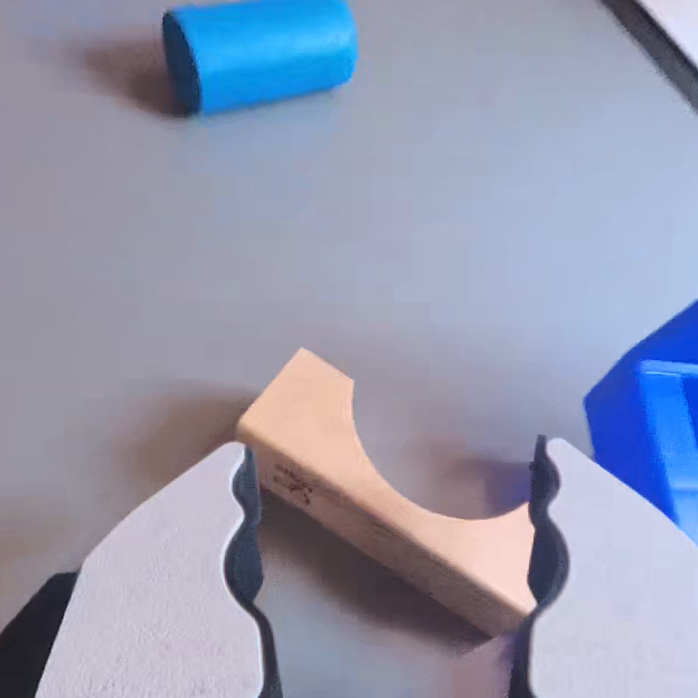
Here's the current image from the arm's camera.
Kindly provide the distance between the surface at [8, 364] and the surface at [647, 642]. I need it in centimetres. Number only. 17.7
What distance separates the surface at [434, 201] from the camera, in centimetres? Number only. 25.4
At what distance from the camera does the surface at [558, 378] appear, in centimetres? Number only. 22.1
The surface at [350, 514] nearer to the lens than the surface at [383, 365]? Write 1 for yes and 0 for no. 1
